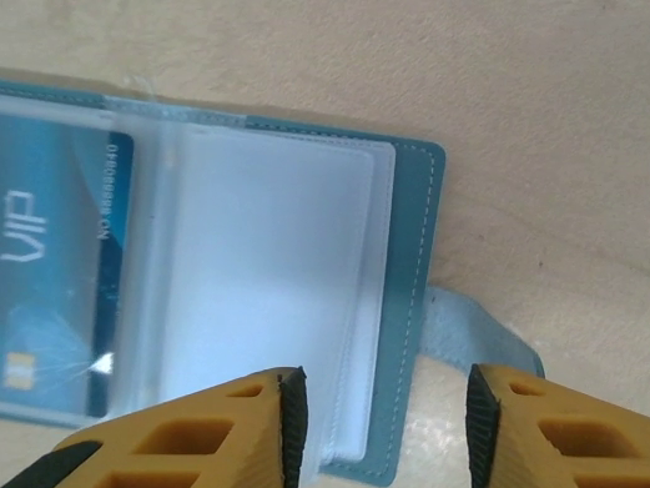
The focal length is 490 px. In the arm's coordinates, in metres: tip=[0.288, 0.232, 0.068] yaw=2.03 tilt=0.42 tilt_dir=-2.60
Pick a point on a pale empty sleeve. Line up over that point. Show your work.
Pale empty sleeve: at (275, 291)
Going straight down, the gripper lands at: (394, 317)
Gap right in the picture ≈ -0.035 m
Gap up in the picture ≈ 0.008 m
Picture right, in the arm's axes = (cos(yaw), sin(yaw)) = (cos(2.03), sin(2.03)) = (-0.443, 0.896)
Picture up, in the arm's axes = (-sin(yaw), cos(yaw)) = (-0.896, -0.443)
Move = gap right × picture right + gap up × picture up = -0.035 × (-0.443, 0.896) + 0.008 × (-0.896, -0.443) = (0.008, -0.035) m
Goal = tip + move = (0.288, 0.232) + (0.008, -0.035) = (0.296, 0.197) m
Distance to move = √(0.008² + (-0.035)²) = 0.036 m
Lined up already (within 0.02 m)? 0.036 ≥ 0.02, so no
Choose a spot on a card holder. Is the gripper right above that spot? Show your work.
Card holder: at (418, 241)
Going straight down, the gripper lands at: (394, 317)
Gap right in the picture ≈ 0.007 m
Gap up in the picture ≈ 0.022 m
Picture right, in the arm's axes = (cos(yaw), sin(yaw)) = (cos(2.03), sin(2.03)) = (-0.443, 0.896)
Picture up, in the arm's axes = (-sin(yaw), cos(yaw)) = (-0.896, -0.443)
Move = gap right × picture right + gap up × picture up = 0.007 × (-0.443, 0.896) + 0.022 × (-0.896, -0.443) = (-0.023, -0.003) m
Goal = tip + move = (0.288, 0.232) + (-0.023, -0.003) = (0.265, 0.229) m
Distance to move = √((-0.023)² + (-0.003)²) = 0.023 m
Lined up (within 0.02 m)? 0.023 ≥ 0.02, so no
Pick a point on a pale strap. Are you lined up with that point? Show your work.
Pale strap: at (487, 335)
Going straight down, the gripper lands at: (394, 317)
Gap right in the picture ≈ 0.026 m
Gap up in the picture ≈ -0.005 m
Picture right, in the arm's axes = (cos(yaw), sin(yaw)) = (cos(2.03), sin(2.03)) = (-0.443, 0.896)
Picture up, in the arm's axes = (-sin(yaw), cos(yaw)) = (-0.896, -0.443)
Move = gap right × picture right + gap up × picture up = 0.026 × (-0.443, 0.896) + (-0.005) × (-0.896, -0.443) = (-0.007, 0.026) m
Goal = tip + move = (0.288, 0.232) + (-0.007, 0.026) = (0.281, 0.258) m
Distance to move = √((-0.007)² + 0.026²) = 0.027 m
Lined up (within 0.02 m)? 0.027 ≥ 0.02, so no
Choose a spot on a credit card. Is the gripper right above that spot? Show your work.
Credit card: at (50, 252)
Going straight down, the gripper lands at: (394, 317)
Gap right in the picture ≈ -0.101 m
Gap up in the picture ≈ 0.020 m
Picture right, in the arm's axes = (cos(yaw), sin(yaw)) = (cos(2.03), sin(2.03)) = (-0.443, 0.896)
Picture up, in the arm's axes = (-sin(yaw), cos(yaw)) = (-0.896, -0.443)
Move = gap right × picture right + gap up × picture up = -0.101 × (-0.443, 0.896) + 0.020 × (-0.896, -0.443) = (0.027, -0.099) m
Goal = tip + move = (0.288, 0.232) + (0.027, -0.099) = (0.315, 0.133) m
Distance to move = √(0.027² + (-0.099)²) = 0.103 m
Lined up (within 0.02 m)? 0.103 ≥ 0.02, so no
